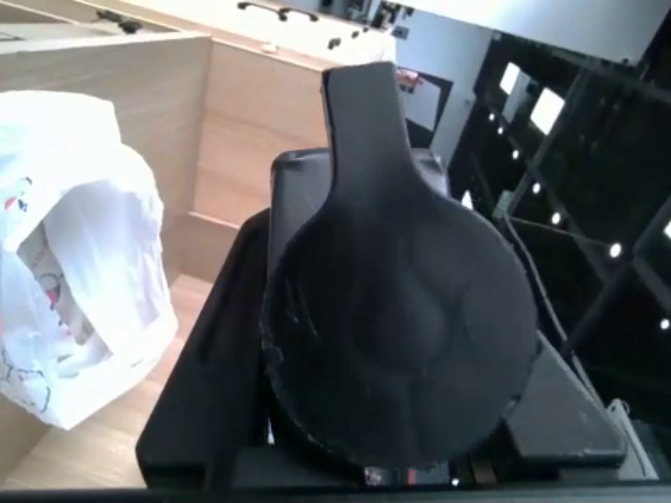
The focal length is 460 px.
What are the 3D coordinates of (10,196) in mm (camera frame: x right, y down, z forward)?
(-241, -41, 319)

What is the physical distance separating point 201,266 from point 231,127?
0.288 m

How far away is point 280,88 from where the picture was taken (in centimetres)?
76.5

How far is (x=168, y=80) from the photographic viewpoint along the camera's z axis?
2.047ft

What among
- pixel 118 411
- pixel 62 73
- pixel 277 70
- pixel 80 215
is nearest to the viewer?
pixel 62 73

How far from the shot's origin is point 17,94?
322mm

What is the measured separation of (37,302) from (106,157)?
0.441 ft

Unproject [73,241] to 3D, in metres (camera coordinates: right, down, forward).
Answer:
(-0.290, -0.012, 0.483)

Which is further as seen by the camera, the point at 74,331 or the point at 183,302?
the point at 183,302

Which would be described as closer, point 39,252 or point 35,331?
point 35,331

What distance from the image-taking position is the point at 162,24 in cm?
73.4

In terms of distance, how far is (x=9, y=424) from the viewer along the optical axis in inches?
19.51

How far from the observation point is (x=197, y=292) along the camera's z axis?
0.885 m

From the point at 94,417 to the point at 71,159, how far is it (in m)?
0.401

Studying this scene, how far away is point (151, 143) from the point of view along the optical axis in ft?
2.078

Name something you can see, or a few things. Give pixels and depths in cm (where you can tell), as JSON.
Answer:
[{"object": "pouch", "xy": [403, 322]}, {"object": "bag", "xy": [69, 292], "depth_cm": 49.4}]

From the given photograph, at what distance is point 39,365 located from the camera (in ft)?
1.276

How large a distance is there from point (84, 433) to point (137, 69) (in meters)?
0.466
